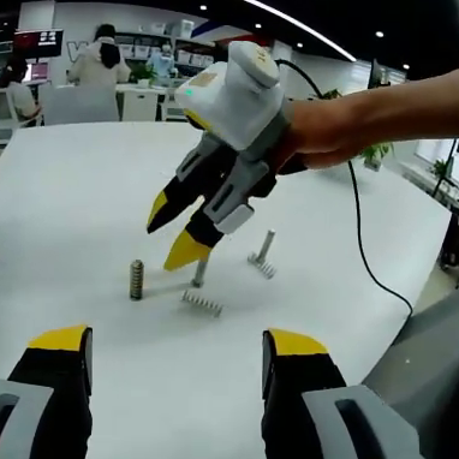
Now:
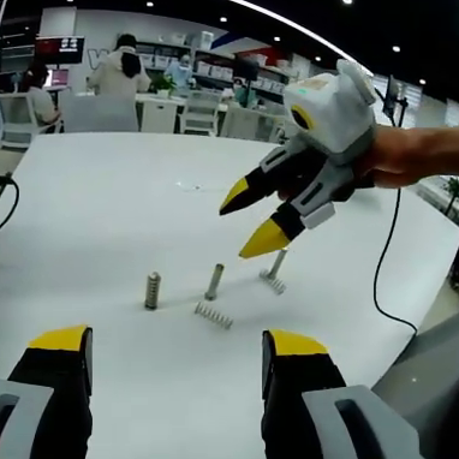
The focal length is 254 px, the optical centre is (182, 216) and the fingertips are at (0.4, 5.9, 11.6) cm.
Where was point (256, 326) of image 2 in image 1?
[247, 312]
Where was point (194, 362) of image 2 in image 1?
[184, 353]
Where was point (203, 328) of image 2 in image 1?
[191, 317]
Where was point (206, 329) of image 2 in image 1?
[194, 318]
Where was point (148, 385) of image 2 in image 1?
[139, 379]
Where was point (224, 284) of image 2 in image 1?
[211, 269]
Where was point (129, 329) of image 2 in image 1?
[118, 322]
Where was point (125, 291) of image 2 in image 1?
[109, 281]
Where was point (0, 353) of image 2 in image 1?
out of view
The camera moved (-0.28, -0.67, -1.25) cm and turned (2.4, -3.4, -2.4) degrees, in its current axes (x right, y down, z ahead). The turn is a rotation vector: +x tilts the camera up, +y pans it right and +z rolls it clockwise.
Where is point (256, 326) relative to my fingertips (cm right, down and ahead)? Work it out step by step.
Same point in image 1: (247, 312)
Lens distortion: too large to triangulate
Depth by eye ≈ 30.5 cm
Right of the camera ≈ 9.9 cm
Down from the camera ≈ 14.6 cm
Offset = (right, down, depth) - fingertips = (9.9, 14.6, 30.5) - (0.4, 5.9, 11.6) = (9.5, 8.7, 18.9) cm
Would the fingertips close on that exact spot? no
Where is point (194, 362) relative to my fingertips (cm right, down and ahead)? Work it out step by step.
Same point in image 1: (184, 353)
Lens distortion: too large to triangulate
Depth by eye ≈ 25.1 cm
Right of the camera ≈ 1.3 cm
Down from the camera ≈ 16.4 cm
Offset = (right, down, depth) - fingertips = (1.3, 16.4, 25.1) - (0.4, 5.9, 11.6) = (0.9, 10.5, 13.5) cm
Would the fingertips close on that exact spot? no
